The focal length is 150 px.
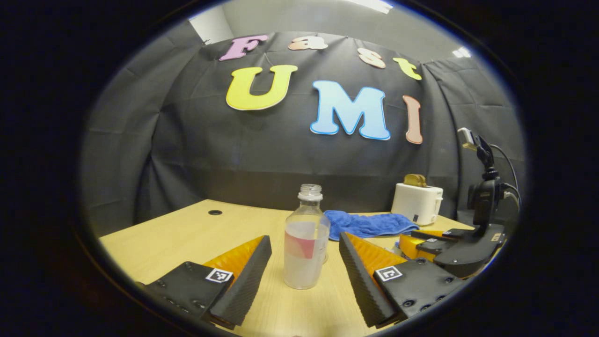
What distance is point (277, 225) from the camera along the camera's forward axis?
0.48 metres

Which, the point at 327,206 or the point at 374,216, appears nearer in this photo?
the point at 374,216

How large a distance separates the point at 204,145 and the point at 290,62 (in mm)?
651

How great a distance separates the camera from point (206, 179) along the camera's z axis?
23.81 inches

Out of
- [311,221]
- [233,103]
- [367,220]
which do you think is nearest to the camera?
[311,221]

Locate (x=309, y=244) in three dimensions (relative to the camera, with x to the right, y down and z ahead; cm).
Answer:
(1.0, 10.2, 16.3)

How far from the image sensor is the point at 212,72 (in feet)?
1.93

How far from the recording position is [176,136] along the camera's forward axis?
22.87 inches

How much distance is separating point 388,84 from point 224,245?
1082 millimetres

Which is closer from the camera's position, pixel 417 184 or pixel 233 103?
pixel 417 184

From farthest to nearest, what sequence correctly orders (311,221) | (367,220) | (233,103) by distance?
(233,103)
(367,220)
(311,221)

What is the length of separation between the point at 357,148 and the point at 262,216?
1.657 ft

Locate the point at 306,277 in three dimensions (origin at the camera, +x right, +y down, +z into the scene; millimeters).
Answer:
(8, 176, 166)

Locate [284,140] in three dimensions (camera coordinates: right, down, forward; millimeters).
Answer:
(-67, -139, 596)

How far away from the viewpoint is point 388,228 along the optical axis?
15.85 inches

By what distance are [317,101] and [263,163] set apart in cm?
38.5

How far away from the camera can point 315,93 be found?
1.956ft

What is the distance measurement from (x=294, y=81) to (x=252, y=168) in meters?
0.50

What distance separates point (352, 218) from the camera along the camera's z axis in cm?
47.5

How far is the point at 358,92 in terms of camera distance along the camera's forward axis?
0.60 m

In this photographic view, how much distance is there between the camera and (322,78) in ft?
1.96

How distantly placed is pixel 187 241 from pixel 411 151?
987 millimetres
